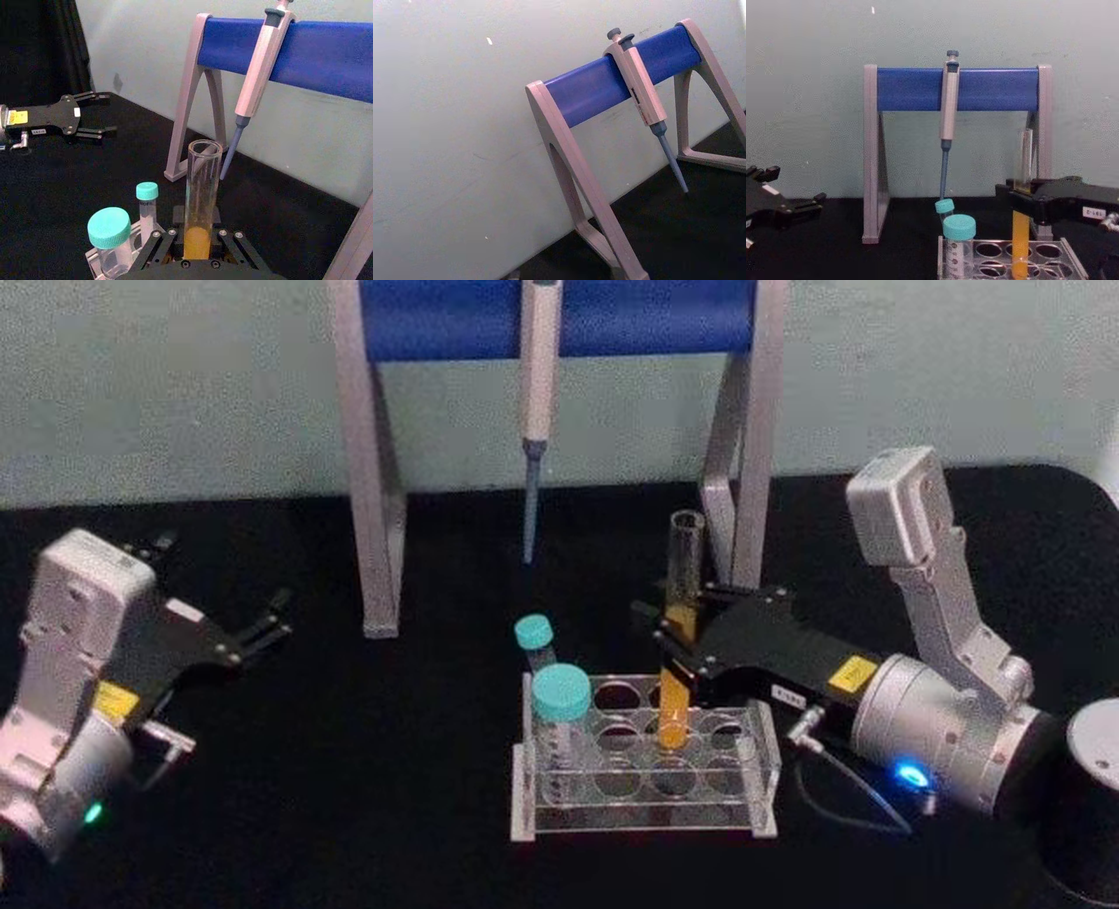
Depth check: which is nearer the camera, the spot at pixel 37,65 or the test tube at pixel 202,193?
test tube at pixel 202,193

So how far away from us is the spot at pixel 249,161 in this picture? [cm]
47.9

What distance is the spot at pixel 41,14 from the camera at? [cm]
80.6

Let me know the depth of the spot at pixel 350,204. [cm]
37.3

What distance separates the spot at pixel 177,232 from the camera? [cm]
13.7

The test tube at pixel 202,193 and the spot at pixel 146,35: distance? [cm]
59.7

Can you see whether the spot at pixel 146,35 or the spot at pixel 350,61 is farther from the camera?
spot at pixel 146,35

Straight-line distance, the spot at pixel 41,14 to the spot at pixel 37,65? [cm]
18.1

